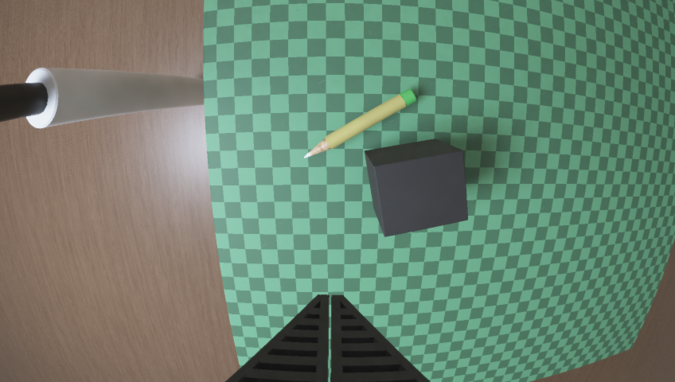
What's the depth of the spot at pixel (158, 57) in this frame? Tell me briefly. 38.7 in, roughly.
Judging from the image, how far is the box near (417, 185) from the spot at pixel (290, 141)? Tell me briefly. Roughly 6.4 in in a straight line.
The spot at pixel (64, 333) and the box near (417, 185): which one is nearer to the camera? Answer in a sentence. The nearer one is the box near (417, 185).
Can you estimate how far the spot at pixel (384, 25) is from the marker near (364, 122)? Tell me briefly. Looks like 4.7 in.
